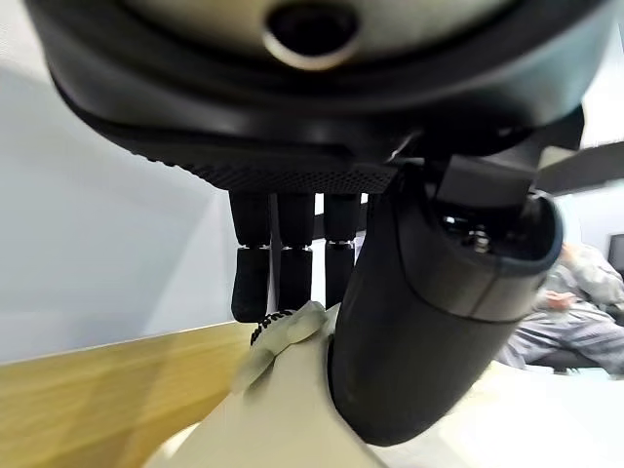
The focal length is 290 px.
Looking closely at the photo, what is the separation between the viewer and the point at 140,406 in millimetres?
120

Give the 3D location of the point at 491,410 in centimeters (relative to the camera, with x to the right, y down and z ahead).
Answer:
(6.8, 6.9, 12.3)

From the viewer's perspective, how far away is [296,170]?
6.7 cm

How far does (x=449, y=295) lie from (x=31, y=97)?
0.201m

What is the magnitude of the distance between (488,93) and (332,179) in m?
0.044

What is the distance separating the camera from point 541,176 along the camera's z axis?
6.17 inches

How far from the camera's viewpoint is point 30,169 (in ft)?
0.442

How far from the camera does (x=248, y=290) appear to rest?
0.141 m

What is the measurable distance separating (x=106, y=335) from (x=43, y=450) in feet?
0.200

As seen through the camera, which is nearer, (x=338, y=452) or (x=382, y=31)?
(x=382, y=31)

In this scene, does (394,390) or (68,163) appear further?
(68,163)

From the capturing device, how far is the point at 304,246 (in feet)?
0.514

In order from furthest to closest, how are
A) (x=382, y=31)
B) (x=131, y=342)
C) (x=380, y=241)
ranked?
(x=131, y=342) > (x=380, y=241) > (x=382, y=31)

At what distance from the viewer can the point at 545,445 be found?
10.8 centimetres

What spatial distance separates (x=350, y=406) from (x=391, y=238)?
48 millimetres

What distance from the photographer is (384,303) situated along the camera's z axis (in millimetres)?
62

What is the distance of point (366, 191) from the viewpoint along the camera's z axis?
9.6cm

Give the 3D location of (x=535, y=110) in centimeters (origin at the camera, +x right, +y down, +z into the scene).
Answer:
(3.3, -2.1, 4.7)

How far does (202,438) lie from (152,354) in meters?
0.052

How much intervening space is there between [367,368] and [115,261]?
6.00 inches

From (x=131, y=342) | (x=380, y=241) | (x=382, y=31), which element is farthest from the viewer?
(x=131, y=342)

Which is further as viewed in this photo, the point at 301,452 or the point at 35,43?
the point at 35,43

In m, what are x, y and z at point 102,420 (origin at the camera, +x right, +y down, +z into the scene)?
(-0.084, 0.066, 0.109)
